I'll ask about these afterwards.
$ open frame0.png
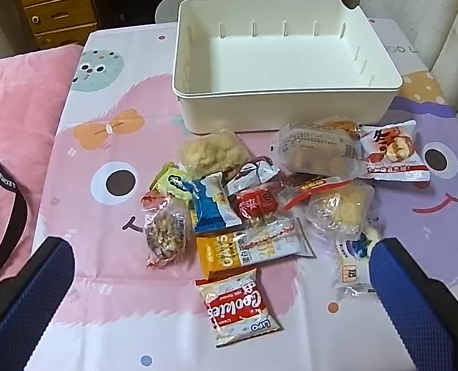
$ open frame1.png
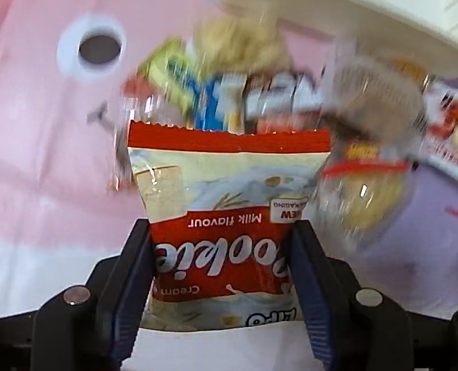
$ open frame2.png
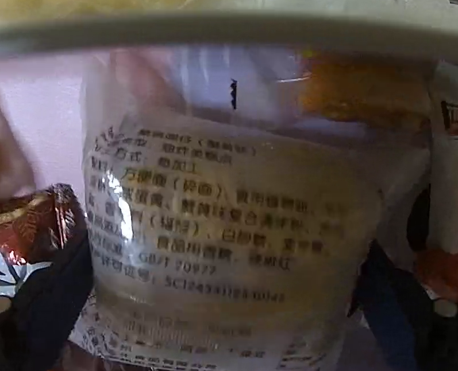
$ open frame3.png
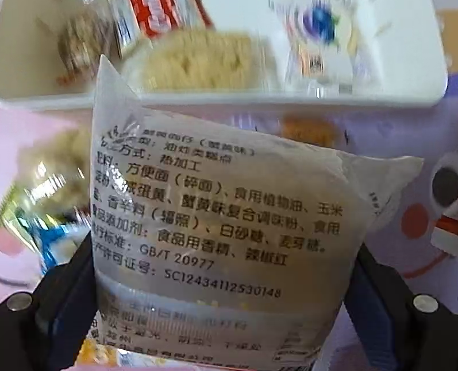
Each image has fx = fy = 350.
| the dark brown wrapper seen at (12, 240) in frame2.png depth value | 10.9 cm |
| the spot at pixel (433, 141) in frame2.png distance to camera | 9.9 cm |
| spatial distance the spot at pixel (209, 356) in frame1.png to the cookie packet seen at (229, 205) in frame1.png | 23.3 cm |
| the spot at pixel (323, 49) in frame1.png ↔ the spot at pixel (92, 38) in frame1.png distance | 23.0 cm |
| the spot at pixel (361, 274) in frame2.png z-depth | 9.4 cm |
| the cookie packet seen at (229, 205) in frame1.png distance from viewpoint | 11.6 cm |
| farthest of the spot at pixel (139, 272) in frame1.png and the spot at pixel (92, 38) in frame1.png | The spot at pixel (92, 38) in frame1.png |
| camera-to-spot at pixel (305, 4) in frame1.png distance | 28.1 cm |
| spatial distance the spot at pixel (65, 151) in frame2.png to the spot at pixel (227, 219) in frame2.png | 6.7 cm |
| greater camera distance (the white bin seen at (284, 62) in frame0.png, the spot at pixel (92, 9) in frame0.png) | The spot at pixel (92, 9) in frame0.png |
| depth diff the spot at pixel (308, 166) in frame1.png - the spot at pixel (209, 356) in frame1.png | -17.6 cm |
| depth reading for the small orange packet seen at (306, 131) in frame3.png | 27.8 cm |
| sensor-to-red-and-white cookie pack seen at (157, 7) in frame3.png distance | 26.2 cm |
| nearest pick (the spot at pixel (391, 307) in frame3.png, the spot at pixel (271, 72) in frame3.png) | The spot at pixel (391, 307) in frame3.png |
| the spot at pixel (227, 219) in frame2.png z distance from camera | 7.5 cm |
